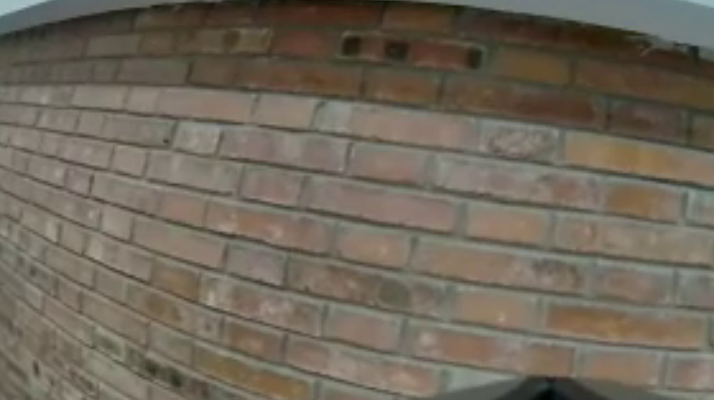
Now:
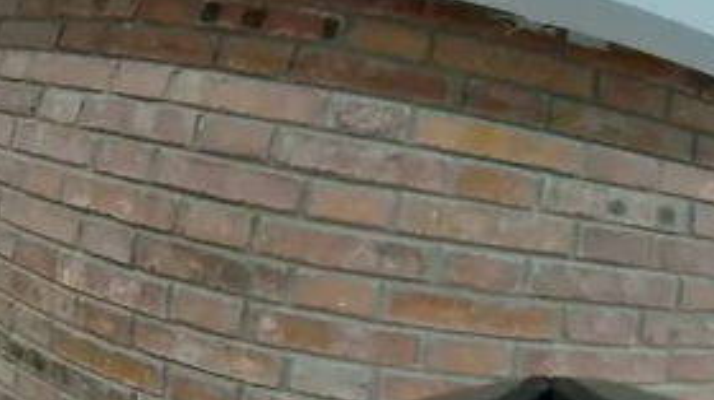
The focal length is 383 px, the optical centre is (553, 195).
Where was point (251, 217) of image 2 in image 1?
[409, 239]
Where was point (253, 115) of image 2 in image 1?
[406, 143]
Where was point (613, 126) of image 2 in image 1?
out of view
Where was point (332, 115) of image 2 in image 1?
[484, 140]
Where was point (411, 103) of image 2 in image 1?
[559, 126]
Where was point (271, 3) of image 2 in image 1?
[412, 36]
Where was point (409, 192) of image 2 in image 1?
[562, 210]
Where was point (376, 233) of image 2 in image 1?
[532, 250]
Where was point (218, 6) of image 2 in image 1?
[357, 40]
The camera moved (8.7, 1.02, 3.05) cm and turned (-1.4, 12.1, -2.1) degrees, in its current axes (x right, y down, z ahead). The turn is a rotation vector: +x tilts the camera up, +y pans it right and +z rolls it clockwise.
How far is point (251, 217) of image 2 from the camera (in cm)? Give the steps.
Match in image 1: (409, 239)
Lens distortion: too large to triangulate
Estimated depth ~ 40.9 cm
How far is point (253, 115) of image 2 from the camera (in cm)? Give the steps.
Match in image 1: (406, 143)
Lens distortion: too large to triangulate
Estimated depth ~ 41.5 cm
